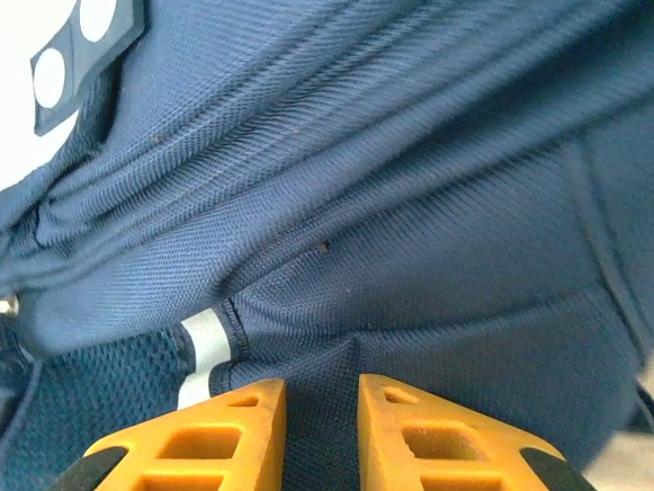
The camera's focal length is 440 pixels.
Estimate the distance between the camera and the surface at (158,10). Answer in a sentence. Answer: Its depth is about 0.090 m.
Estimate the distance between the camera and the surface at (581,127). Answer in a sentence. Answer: Its depth is about 0.071 m.
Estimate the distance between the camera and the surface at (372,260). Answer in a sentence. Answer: Its depth is about 0.089 m.
